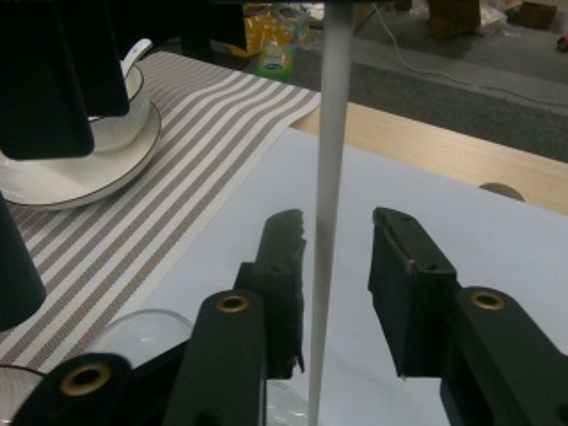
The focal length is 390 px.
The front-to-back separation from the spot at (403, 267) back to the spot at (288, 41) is 175cm.
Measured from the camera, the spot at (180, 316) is 31cm away.
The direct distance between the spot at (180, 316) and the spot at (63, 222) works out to 18cm.
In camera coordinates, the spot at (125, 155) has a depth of 44cm.
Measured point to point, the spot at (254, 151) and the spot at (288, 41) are 158cm apart.
